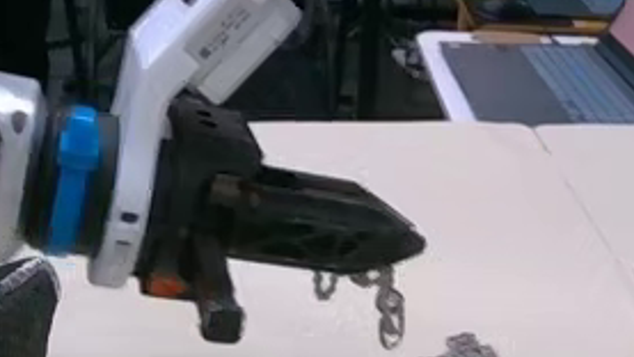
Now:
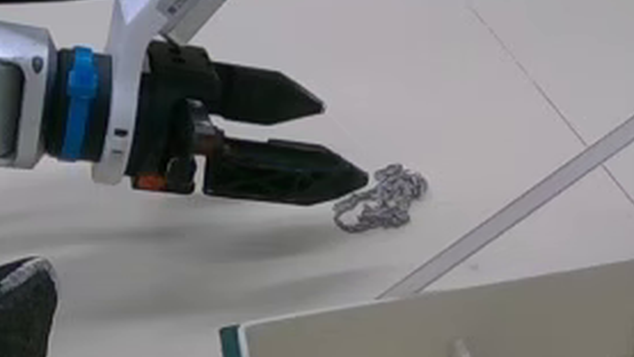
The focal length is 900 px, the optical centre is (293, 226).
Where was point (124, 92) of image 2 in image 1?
moved
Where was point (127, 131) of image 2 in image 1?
moved
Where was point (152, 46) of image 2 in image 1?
moved
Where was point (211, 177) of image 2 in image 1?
moved
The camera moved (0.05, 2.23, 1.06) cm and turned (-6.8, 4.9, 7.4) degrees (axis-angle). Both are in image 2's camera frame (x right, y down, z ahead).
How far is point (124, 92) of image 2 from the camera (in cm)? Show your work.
In image 1: it moved, so can't triangulate
Depth by eye ≈ 35.7 cm
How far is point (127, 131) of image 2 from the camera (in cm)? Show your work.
In image 1: it moved, so can't triangulate
Depth by eye ≈ 36.0 cm
